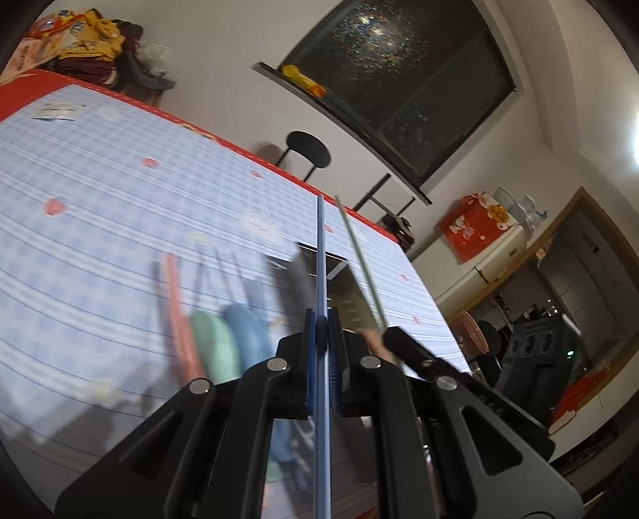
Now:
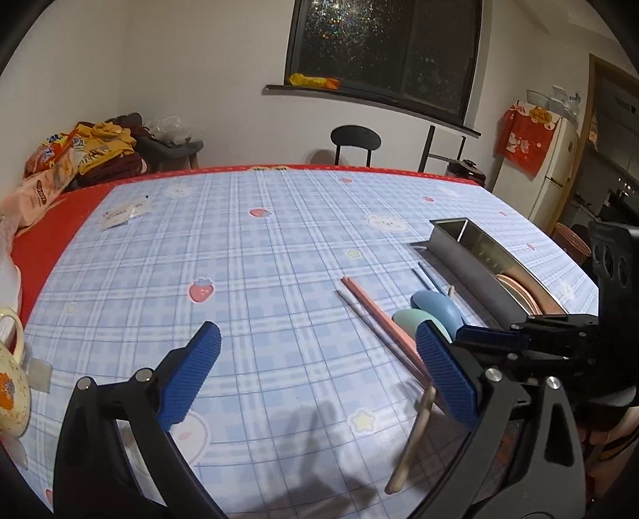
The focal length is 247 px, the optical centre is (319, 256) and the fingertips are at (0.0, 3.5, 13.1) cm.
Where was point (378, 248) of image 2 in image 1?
[229, 244]
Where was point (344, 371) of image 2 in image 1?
[115, 337]
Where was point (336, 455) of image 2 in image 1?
[63, 403]
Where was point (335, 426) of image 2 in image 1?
[79, 381]
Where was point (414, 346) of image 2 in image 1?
[191, 353]
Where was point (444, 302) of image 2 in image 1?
[254, 326]
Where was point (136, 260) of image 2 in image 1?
[34, 157]
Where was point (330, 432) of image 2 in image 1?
[73, 382]
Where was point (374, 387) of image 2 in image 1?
[132, 368]
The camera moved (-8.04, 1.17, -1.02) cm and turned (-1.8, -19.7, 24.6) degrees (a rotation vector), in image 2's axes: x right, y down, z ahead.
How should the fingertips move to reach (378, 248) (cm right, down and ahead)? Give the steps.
Same point in image 1: (229, 244)
Lens distortion: too large to triangulate
Estimated depth ≈ 30.6 cm
Right of the camera ≈ 7.5 cm
Down from the camera ≈ -1.0 cm
Offset = (right, down, depth) − fingertips = (7.5, -1.0, 30.6) − (0.0, 3.5, 13.1) = (7.5, -4.5, 17.5) cm
Would the fingertips close on that exact spot? no
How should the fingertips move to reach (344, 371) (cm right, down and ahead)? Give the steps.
Same point in image 1: (115, 337)
Lens distortion: too large to triangulate
Estimated depth ≈ 16.9 cm
Right of the camera ≈ 1.9 cm
Down from the camera ≈ 8.6 cm
Offset = (right, down, depth) − fingertips = (1.9, 8.6, 16.9) − (0.0, 3.5, 13.1) = (1.9, 5.1, 3.8) cm
Would the fingertips close on that exact spot? no
